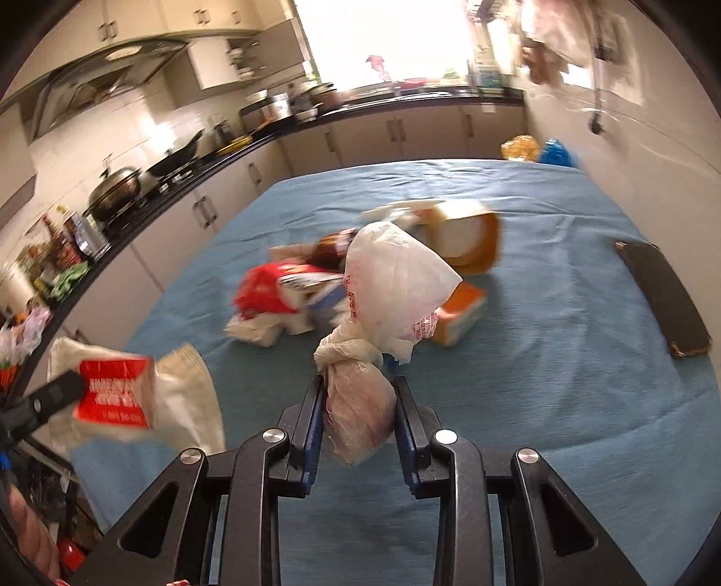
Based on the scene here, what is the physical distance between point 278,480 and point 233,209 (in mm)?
1378

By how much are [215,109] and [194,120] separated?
9.02 inches

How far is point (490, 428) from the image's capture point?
0.461 feet

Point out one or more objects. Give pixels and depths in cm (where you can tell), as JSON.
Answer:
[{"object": "dark phone", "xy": [663, 298]}, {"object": "knotted white plastic bag", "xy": [361, 406], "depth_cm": 9.7}]

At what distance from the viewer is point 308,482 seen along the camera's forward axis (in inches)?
2.58

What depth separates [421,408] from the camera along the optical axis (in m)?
0.09

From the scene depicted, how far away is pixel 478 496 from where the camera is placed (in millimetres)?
52

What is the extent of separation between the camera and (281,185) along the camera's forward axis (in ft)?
1.89

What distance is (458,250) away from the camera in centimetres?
23.8

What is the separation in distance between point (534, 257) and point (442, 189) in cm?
19.5

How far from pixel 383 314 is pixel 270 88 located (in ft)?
7.78

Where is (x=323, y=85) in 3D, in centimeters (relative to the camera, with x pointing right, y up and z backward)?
(-20.7, 148.2, -135.9)

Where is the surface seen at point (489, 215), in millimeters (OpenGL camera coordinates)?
(111, 79, -201)

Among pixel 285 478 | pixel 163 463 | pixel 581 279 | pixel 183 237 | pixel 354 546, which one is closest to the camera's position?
pixel 285 478

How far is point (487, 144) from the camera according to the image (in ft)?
3.65

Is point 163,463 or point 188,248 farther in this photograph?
point 188,248

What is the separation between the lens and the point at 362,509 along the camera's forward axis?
125mm

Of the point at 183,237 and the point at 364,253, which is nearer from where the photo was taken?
the point at 364,253
